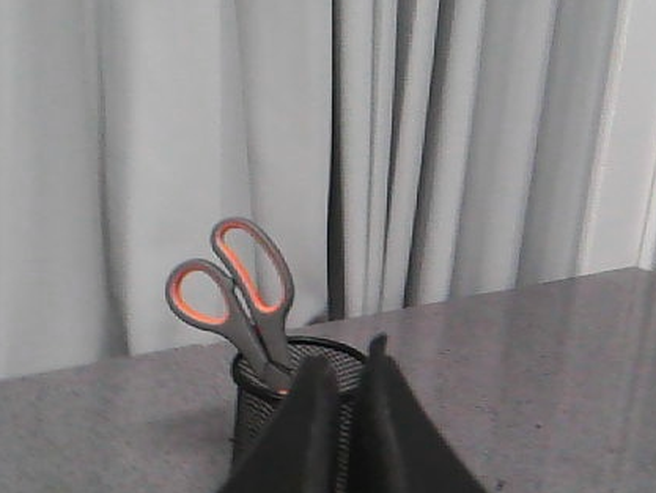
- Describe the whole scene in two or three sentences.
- A black mesh holder stands on a grey speckled surface with a pair of scissors in it, handles up. Pale curtains hang behind the surface. Dark, blurry gripper fingers reach up from the bottom of the view, in front of the holder.
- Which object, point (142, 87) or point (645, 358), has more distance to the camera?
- point (645, 358)
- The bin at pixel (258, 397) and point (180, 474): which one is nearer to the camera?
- the bin at pixel (258, 397)
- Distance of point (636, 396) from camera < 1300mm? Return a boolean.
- true
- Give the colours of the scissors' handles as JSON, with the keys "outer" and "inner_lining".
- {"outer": "grey", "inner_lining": "orange"}
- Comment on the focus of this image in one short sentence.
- The gripper fingers in the foreground are blurry, while the scissors are fairly clear.
